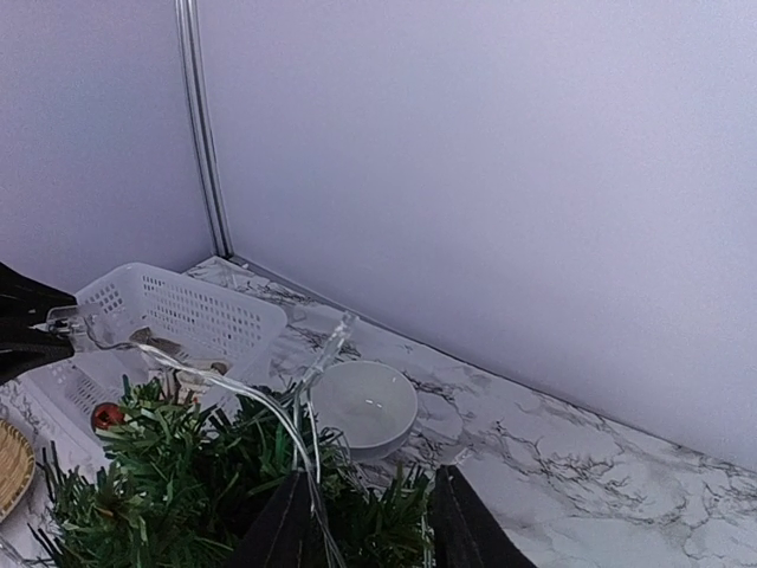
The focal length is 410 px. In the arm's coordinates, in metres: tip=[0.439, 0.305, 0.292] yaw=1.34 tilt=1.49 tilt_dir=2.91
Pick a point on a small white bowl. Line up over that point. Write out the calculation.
Small white bowl: at (363, 399)
Going straight down, the gripper lands: below the image
Gap right in the image ≈ -0.013 m
Gap up in the image ≈ 0.259 m
Image right, in the arm's axes = (cos(yaw), sin(yaw)) = (cos(1.34), sin(1.34)) = (0.229, 0.973)
Image up, in the arm's axes = (-sin(yaw), cos(yaw)) = (-0.973, 0.229)
Move = gap right · image right + gap up · image up = -0.013 · (0.229, 0.973) + 0.259 · (-0.973, 0.229) = (-0.255, 0.047) m
Goal = tip + move = (0.439, 0.305) + (-0.255, 0.047) = (0.184, 0.352) m
Distance to move = √((-0.255)² + 0.047²) = 0.259 m
Lined up before the move (within 0.02 m)? 0.259 ≥ 0.02, so no
